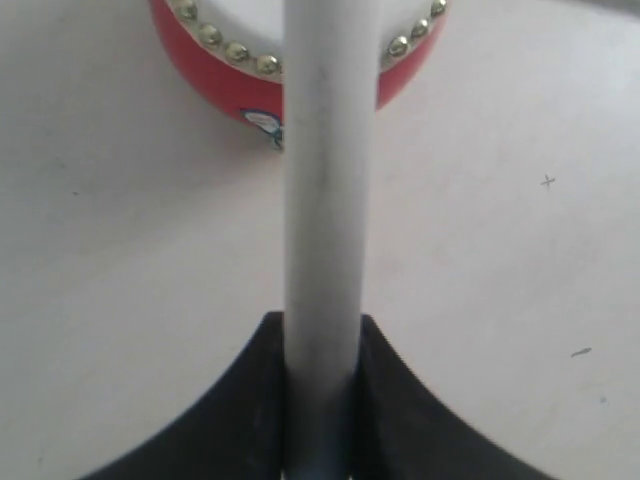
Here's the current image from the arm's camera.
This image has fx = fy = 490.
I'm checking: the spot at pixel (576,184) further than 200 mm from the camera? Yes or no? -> Yes
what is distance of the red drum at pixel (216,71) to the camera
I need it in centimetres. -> ~20.8 cm
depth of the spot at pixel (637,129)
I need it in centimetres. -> ~32.1 cm
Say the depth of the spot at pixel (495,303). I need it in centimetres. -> ~30.2 cm
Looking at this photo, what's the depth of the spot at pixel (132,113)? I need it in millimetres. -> ~286 mm
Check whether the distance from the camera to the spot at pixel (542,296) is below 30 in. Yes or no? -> Yes
